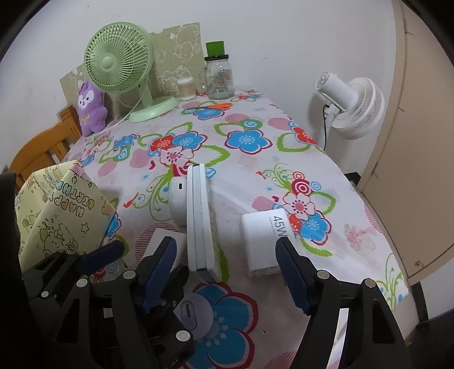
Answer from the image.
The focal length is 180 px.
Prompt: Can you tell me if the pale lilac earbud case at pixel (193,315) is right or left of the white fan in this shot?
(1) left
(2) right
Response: 1

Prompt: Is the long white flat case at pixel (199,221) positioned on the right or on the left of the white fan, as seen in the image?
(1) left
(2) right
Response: 1

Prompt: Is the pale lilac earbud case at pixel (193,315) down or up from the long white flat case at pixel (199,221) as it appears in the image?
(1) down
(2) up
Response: 1

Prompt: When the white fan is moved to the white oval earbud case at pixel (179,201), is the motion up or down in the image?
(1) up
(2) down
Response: 2

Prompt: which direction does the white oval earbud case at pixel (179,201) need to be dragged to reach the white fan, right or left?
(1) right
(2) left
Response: 1

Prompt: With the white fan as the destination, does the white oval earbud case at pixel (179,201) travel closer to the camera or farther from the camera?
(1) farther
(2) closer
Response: 1

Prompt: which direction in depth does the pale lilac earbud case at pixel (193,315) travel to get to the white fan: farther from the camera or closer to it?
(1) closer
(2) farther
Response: 2

